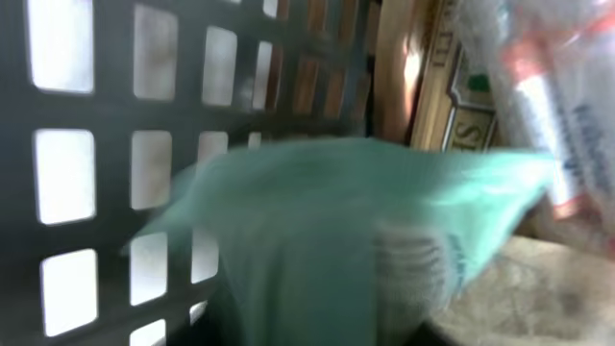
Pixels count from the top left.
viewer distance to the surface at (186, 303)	128 millimeters.
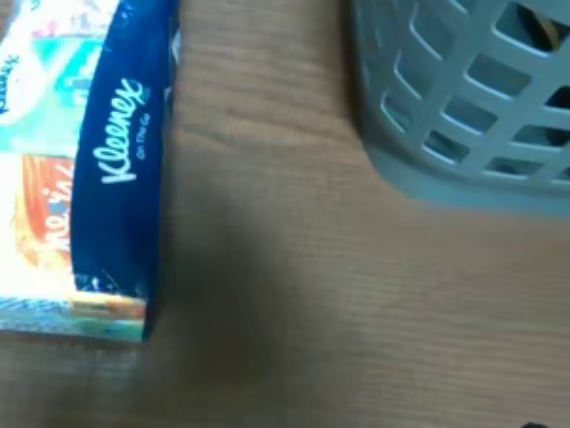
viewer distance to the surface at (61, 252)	197 millimeters.
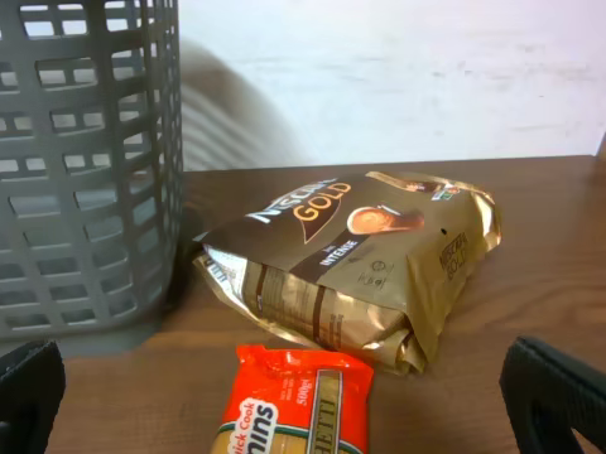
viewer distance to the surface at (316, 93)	576 millimeters.
